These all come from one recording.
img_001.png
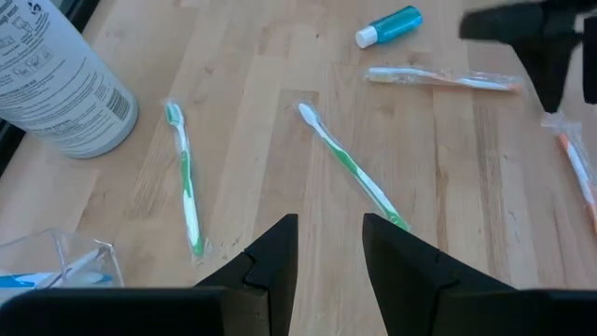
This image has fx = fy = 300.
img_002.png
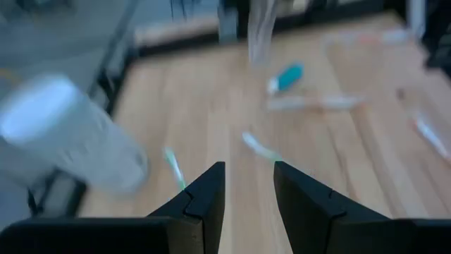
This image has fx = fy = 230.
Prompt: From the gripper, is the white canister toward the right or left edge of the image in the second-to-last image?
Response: Left.

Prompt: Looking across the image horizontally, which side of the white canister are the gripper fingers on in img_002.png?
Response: Right.

